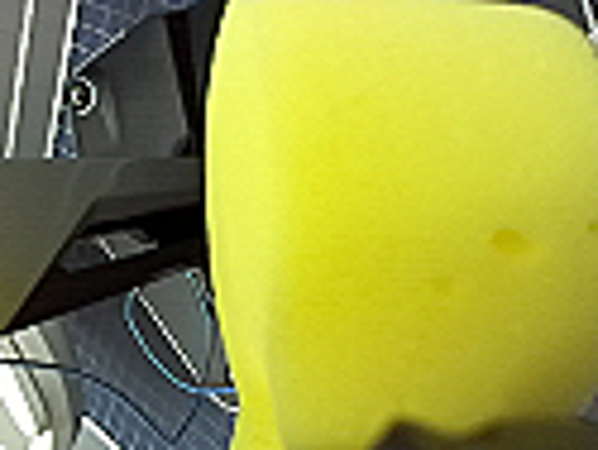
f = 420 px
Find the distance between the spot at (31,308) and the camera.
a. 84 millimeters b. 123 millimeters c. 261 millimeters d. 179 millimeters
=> d.
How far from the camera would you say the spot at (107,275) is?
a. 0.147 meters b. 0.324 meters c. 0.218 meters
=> c.
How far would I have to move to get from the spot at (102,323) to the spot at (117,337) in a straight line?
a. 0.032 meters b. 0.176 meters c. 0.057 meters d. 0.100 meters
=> c.
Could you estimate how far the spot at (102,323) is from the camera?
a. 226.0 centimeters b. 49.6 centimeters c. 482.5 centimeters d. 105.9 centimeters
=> d.
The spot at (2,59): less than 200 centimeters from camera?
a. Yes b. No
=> a.
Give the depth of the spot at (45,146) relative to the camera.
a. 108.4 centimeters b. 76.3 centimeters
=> a.
